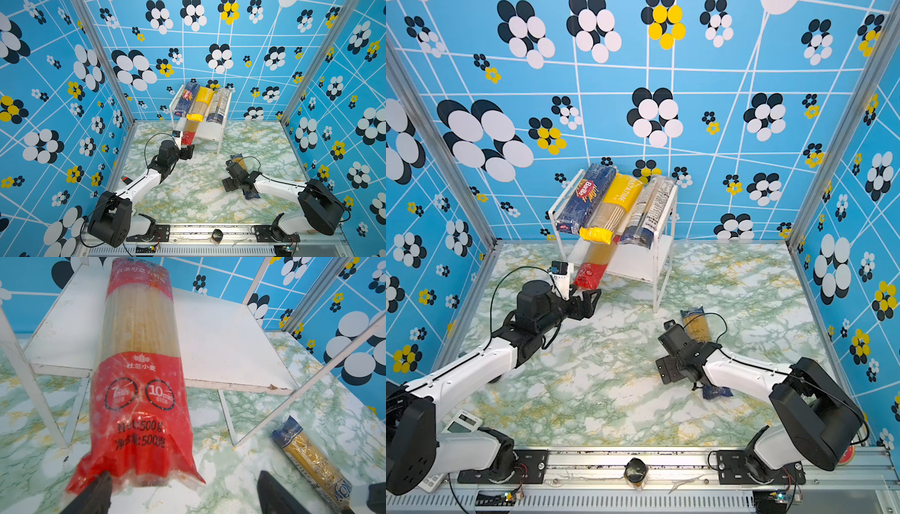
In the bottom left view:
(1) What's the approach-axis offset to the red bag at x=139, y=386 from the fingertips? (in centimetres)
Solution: In the gripper's forward direction, the gap from the tips to the red bag at x=139, y=386 measures 3.4 centimetres.
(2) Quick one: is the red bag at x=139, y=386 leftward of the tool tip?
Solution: yes
